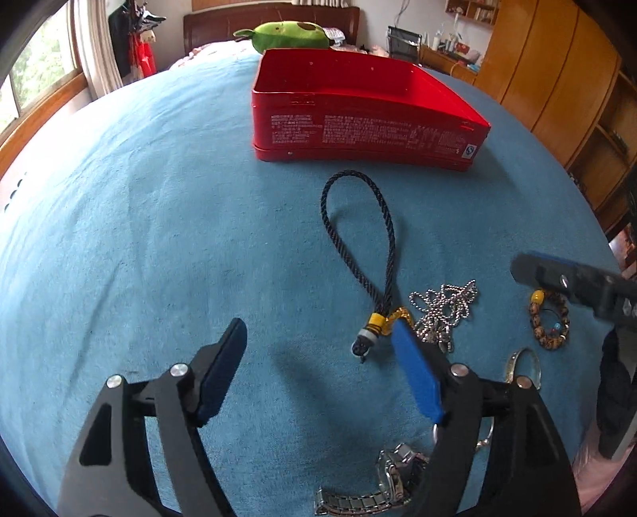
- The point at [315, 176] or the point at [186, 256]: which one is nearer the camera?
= point at [186, 256]
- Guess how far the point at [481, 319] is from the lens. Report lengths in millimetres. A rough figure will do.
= 150
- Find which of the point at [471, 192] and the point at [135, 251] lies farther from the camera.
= point at [471, 192]
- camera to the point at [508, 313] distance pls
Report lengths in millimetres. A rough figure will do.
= 154
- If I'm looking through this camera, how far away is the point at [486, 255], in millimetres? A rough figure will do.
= 179
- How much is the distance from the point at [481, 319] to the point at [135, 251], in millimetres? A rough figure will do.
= 265
